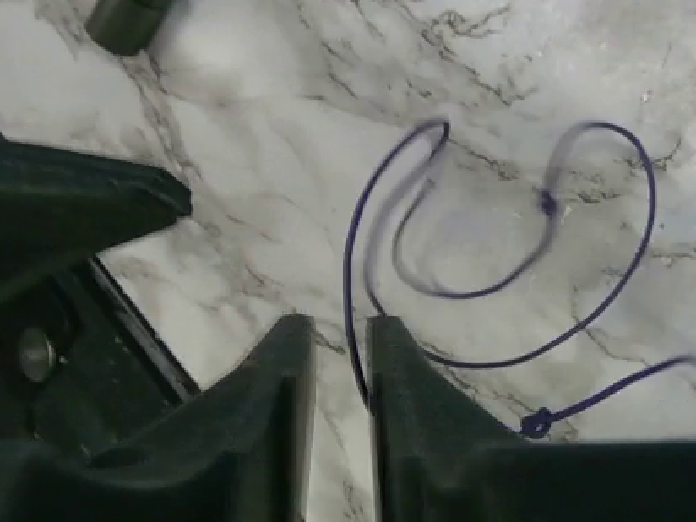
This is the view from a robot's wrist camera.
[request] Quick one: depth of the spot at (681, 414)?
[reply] The depth is 0.213 m.
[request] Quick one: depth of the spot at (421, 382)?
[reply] The depth is 0.099 m.
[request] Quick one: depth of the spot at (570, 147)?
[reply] The depth is 0.227 m.
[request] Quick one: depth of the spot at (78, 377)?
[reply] The depth is 0.362 m.
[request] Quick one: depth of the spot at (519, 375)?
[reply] The depth is 0.240 m.
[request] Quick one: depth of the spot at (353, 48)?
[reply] The depth is 0.270 m.
